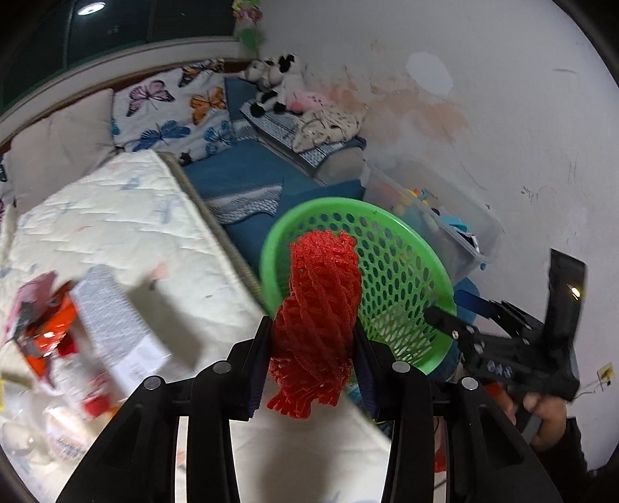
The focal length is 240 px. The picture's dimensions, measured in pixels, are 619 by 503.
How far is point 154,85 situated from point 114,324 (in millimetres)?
1060

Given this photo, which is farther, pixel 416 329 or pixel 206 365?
pixel 416 329

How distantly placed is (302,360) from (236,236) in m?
0.618

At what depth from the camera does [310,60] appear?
884 millimetres

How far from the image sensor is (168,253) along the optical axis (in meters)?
0.240

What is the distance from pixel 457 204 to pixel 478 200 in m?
0.085

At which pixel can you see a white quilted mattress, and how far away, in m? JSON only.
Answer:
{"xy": [116, 232], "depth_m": 0.240}

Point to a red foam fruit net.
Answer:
[321,302]

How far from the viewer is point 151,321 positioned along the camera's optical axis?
18.7 cm

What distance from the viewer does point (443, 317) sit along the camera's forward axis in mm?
176

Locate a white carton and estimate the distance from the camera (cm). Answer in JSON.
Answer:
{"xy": [116, 321], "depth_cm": 12.0}

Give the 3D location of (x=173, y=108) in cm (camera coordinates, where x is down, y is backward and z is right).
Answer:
(-65.3, -73.0, -57.3)

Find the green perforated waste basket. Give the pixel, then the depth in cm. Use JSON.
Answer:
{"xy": [410, 248], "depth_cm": 35.8}

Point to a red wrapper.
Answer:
(47, 333)

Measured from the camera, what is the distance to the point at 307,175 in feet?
3.196

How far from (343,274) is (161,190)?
0.332 meters

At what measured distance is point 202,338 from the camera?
0.191 meters

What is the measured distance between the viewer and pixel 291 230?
0.304m

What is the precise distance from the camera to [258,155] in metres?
1.030

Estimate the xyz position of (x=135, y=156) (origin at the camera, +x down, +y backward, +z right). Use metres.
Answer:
(-0.221, -0.359, -0.360)

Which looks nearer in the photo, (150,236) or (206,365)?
(206,365)

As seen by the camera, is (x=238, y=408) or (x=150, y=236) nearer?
(x=238, y=408)
